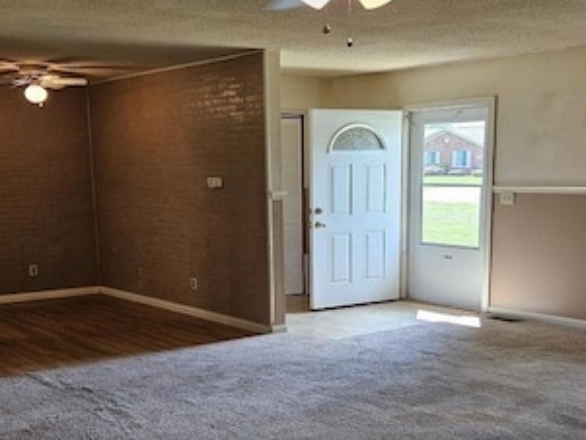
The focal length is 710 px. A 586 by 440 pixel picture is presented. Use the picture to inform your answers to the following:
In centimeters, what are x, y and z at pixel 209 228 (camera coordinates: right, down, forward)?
(-73, 8, 611)

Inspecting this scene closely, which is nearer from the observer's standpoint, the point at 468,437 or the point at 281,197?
the point at 468,437

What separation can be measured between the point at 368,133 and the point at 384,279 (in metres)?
1.41

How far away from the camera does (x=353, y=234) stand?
21.7 feet

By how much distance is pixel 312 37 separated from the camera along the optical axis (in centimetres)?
495

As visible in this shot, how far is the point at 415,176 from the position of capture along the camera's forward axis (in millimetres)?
6957

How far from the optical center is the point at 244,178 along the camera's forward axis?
569cm

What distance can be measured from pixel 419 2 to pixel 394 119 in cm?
299

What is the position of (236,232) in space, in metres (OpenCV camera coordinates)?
(-0.47, 0.11, 5.83)

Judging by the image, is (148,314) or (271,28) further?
(148,314)

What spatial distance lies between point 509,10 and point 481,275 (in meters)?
2.86

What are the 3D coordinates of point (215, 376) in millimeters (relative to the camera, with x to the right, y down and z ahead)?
(-492, 988, 4385)

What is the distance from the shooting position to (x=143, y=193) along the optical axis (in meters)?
6.91

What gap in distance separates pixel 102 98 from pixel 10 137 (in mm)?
1005

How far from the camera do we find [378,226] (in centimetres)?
680

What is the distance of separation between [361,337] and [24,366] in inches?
96.9

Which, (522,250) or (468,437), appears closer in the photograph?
(468,437)

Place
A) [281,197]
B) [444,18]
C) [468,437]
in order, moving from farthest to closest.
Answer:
[281,197] > [444,18] > [468,437]

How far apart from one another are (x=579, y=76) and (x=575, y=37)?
515 mm

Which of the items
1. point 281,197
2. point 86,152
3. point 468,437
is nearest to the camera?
point 468,437

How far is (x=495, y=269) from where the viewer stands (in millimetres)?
6265

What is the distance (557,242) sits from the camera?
5810 millimetres

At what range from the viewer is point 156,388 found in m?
4.16
